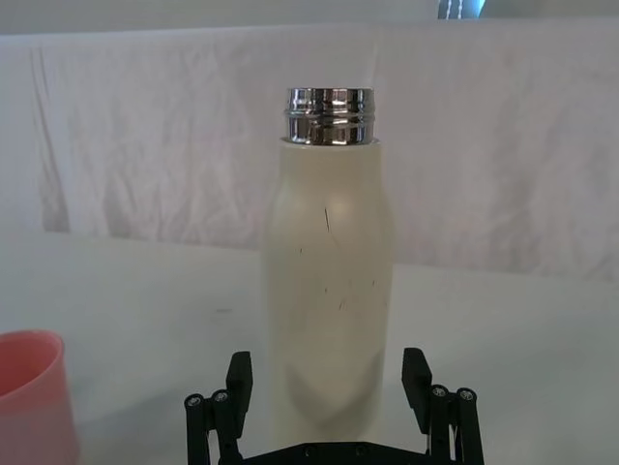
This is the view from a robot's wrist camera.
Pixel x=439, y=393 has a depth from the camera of 14.9 centimeters.
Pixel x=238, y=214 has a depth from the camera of 62.2 centimeters.
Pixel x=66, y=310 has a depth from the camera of 42.2 centimeters.
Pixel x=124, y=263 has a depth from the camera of 53.9 centimeters.
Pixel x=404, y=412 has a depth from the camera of 28.4 centimeters.
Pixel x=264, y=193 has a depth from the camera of 59.9 centimeters.
